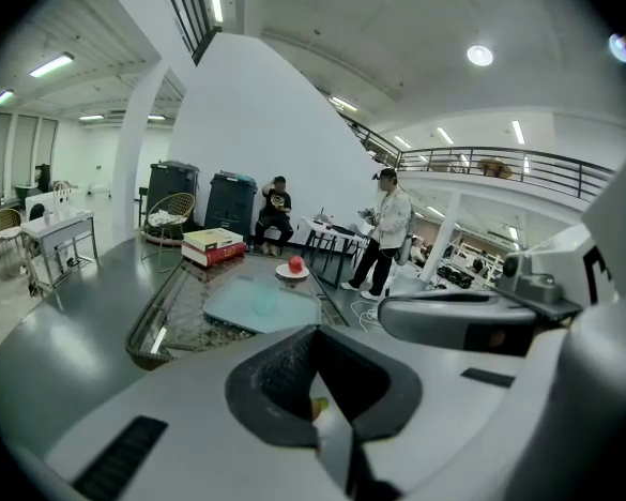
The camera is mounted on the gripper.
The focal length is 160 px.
[request] At what distance from the camera does the tray at (234, 308) appear, in m? No need to be exact. Use a full sentence.
[reply] The range from the camera to the tray at (234, 308) is 0.4 m.
[request] What's the depth of the spot at pixel (185, 119) in this frame, in m? No need to be exact. Use a full sentence.
[reply] The camera is separated from the spot at pixel (185, 119) by 1.7 m.
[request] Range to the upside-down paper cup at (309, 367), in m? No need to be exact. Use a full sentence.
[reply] This image doesn't seem to have an upside-down paper cup in it.
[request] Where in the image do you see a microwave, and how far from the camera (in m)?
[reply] This image doesn't seem to have a microwave in it.
